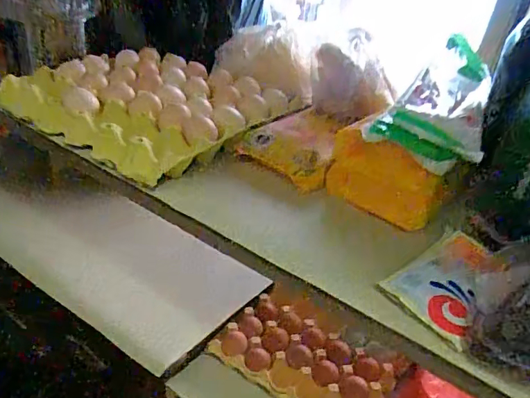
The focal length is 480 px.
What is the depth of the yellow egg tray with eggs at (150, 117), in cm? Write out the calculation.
Edges: (0, 91), (302, 104)
Actual span ≈ 40.5 cm
Span in pixels = √((302 − 0)² + (104 − 91)²) = 302 px
Distance = focal length × actual span ÷ span in pixels = 480 × 40.5 ÷ 302 = 64.4 cm
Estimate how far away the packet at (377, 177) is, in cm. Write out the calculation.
Edges: (333, 148), (439, 206)
Actual span ≈ 12.3 cm
Span in pixels = √((439 − 333)² + (206 − 148)²) = 121 px
Distance = focal length × actual span ÷ span in pixels = 480 × 12.3 ÷ 121 = 48.8 cm
